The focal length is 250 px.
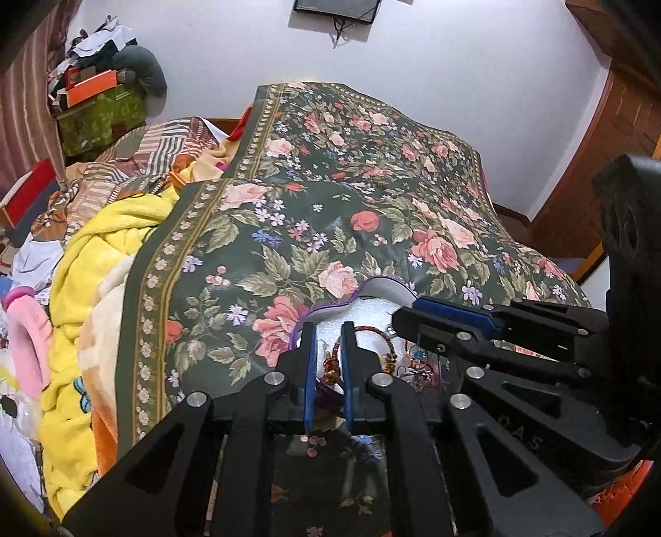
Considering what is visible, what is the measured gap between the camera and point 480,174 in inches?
28.59

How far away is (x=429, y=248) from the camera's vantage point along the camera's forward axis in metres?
0.24

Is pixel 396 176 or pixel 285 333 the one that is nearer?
pixel 285 333

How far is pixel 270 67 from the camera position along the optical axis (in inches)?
40.48

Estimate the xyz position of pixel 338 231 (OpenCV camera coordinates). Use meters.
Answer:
(0.006, -0.033, 0.242)

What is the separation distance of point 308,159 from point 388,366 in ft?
1.39

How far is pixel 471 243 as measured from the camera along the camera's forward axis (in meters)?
0.28

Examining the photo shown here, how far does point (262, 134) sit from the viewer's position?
450 mm

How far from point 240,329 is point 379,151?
51.5 cm

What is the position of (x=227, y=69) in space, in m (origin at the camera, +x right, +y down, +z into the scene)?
(-0.570, -1.079, 0.990)

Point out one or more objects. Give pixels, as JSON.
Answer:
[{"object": "red beaded bracelet", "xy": [372, 331]}]

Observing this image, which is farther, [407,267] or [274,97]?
[274,97]

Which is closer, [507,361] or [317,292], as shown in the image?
[507,361]

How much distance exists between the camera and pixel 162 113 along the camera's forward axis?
1100mm

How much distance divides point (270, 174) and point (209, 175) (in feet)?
0.38

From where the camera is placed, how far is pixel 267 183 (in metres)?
0.28

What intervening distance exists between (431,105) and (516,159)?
0.86 metres

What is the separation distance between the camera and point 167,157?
634mm
